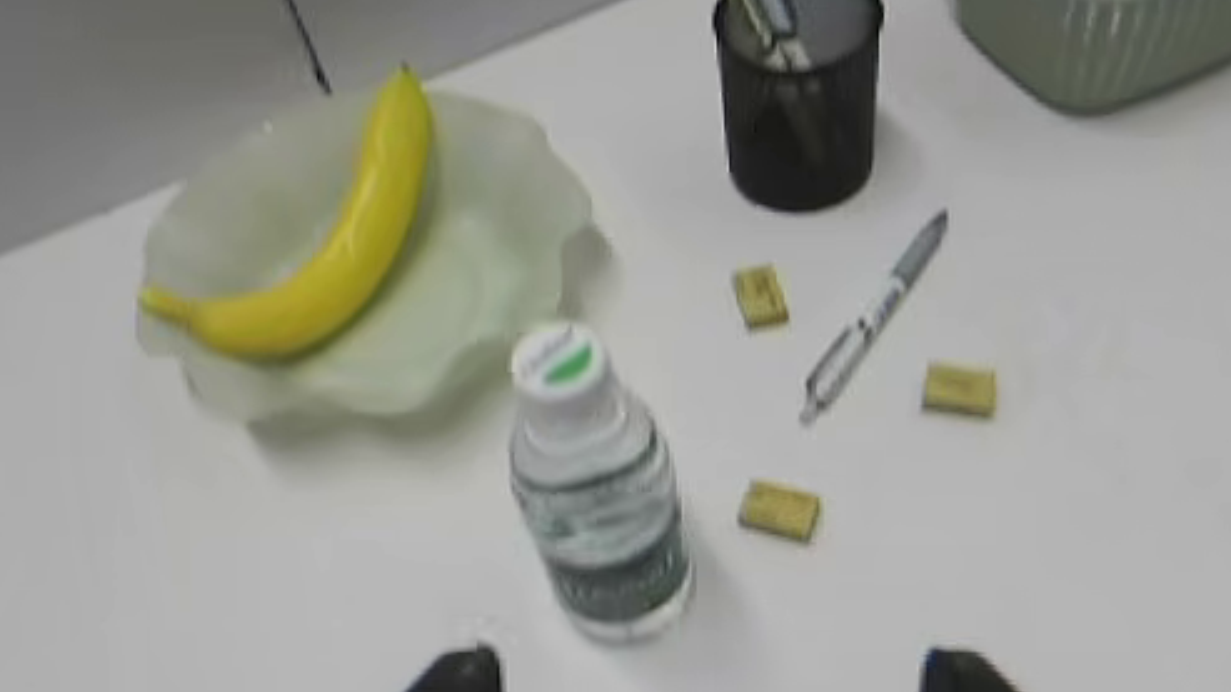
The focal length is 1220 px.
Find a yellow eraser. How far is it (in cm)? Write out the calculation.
Position in the image: (772, 508)
Edge pixels: (745, 501), (815, 520)
Size in pixels = √((815 − 745)² + (520 − 501)²) = 73 px
True size ≈ 3.1 cm
Depth = focal length × true size / size in pixels = 1220 × 3.1 / 73 = 51.8 cm
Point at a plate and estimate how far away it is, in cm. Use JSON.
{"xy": [473, 278], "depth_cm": 63.9}
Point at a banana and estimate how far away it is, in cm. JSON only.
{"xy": [280, 321], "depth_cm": 58.9}
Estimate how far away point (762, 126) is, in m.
0.602
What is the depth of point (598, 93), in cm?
71.3
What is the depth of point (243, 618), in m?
0.536
